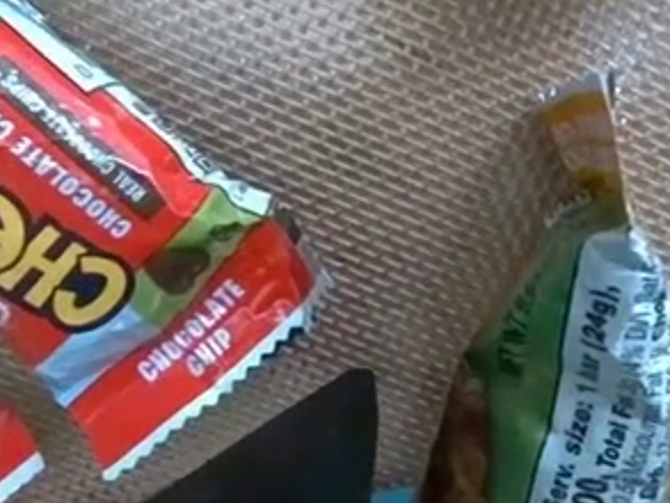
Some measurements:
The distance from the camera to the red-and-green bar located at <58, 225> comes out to 98 millimeters.
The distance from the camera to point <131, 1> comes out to 111 millimeters.
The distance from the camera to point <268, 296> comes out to 104 millimeters.
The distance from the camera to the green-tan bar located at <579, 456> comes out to 81 millimeters.
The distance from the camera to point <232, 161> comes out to 115 millimeters.
